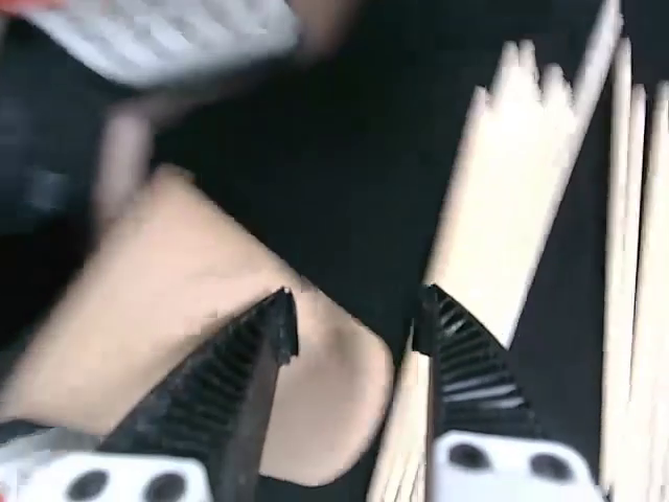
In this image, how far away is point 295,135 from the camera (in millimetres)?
159

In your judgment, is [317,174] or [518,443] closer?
[518,443]

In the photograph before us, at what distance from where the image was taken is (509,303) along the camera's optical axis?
18.3 centimetres

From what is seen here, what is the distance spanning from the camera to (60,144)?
5.84 inches

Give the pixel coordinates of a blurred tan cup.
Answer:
(189, 346)

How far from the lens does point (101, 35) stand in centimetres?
13.8

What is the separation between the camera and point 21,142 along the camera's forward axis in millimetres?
146

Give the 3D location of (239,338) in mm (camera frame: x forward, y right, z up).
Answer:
(112, -21, -22)

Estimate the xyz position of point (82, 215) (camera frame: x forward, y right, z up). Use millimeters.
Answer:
(154, -80, 9)

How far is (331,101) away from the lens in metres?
0.16

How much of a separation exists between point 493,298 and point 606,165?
2.50 inches

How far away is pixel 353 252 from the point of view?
6.72 inches

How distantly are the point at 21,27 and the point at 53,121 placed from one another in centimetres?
2.8

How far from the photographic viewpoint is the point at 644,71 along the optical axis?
16.9 centimetres

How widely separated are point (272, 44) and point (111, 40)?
4.7 centimetres

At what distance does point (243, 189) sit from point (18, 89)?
72 mm

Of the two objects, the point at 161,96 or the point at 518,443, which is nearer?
the point at 518,443

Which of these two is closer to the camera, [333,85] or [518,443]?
[518,443]
